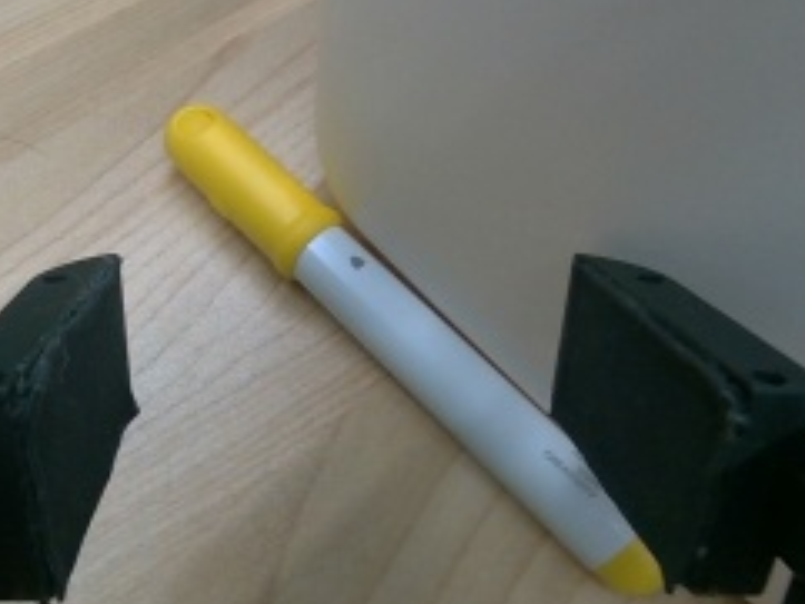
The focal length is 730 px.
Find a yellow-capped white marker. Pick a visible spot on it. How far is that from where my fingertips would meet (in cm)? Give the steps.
Where the fingertips would meet: pixel (336, 302), depth ≈ 10.8 cm
Yellow-capped white marker: pixel (399, 335), depth ≈ 14.0 cm
Ahead = object depth − fingertip depth = 14.0 − 10.8 = 3.2 cm
Right of the fingertips ≈ 1.4 cm
Down from the fingertips ≈ 0.5 cm
Total distance = √(ahead² + right² + down²) = √(3.2² + 1.4² + 0.5²) = 3.5 cm
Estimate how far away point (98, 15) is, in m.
0.193
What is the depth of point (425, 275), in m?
0.144
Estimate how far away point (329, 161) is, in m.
0.154
